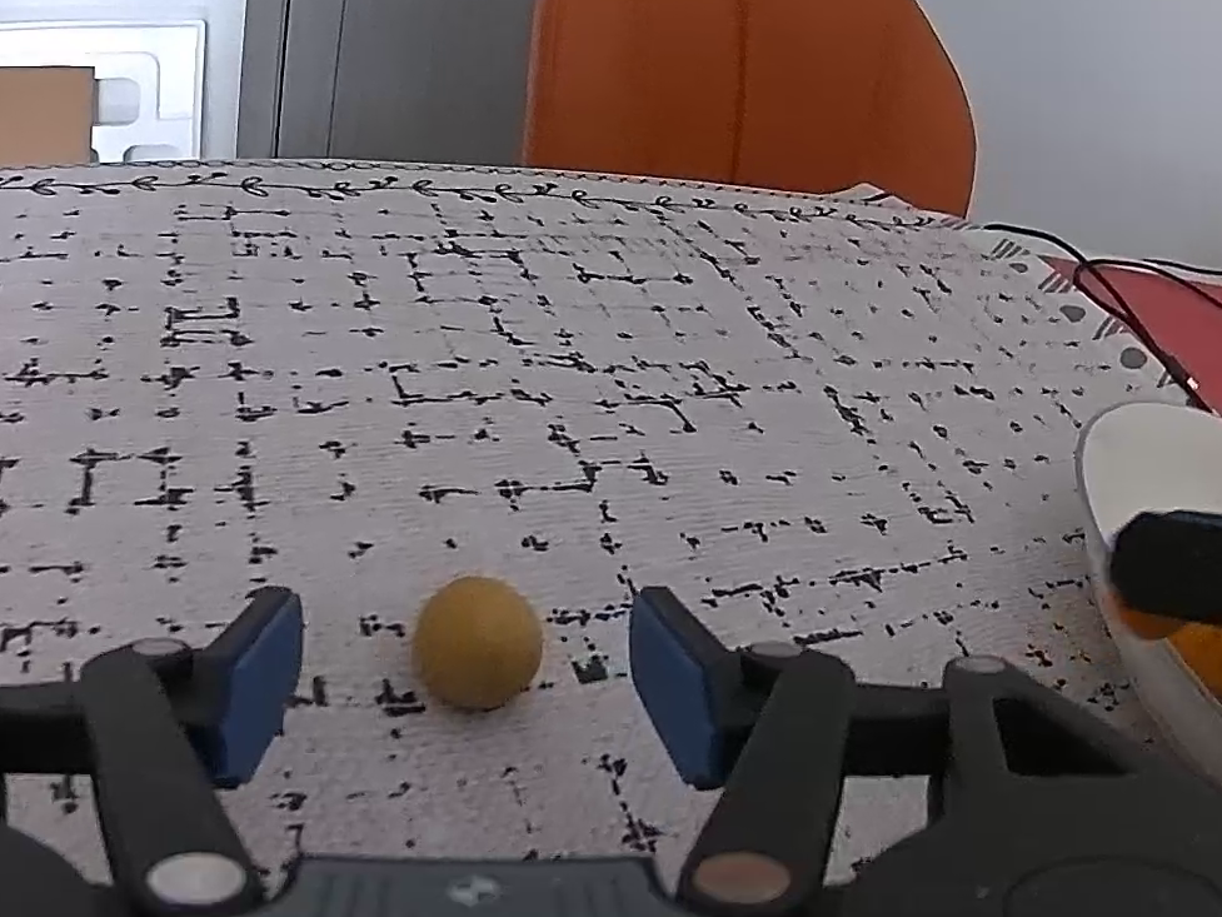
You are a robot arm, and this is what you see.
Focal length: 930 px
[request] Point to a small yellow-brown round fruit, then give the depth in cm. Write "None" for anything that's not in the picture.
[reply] column 478, row 643, 18.0 centimeters
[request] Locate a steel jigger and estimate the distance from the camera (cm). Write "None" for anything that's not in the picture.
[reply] None
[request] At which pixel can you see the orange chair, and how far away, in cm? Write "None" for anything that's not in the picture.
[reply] column 744, row 33, 74.5 centimeters
